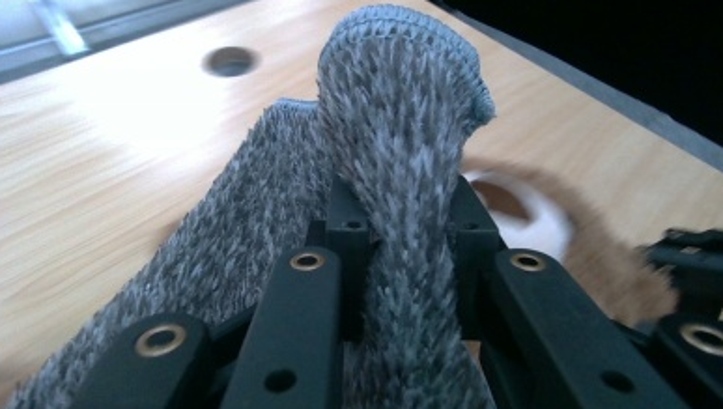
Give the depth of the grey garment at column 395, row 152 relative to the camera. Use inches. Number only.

3.7

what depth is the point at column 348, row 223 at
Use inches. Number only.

3.5

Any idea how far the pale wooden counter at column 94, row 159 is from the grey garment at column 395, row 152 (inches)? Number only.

12.1

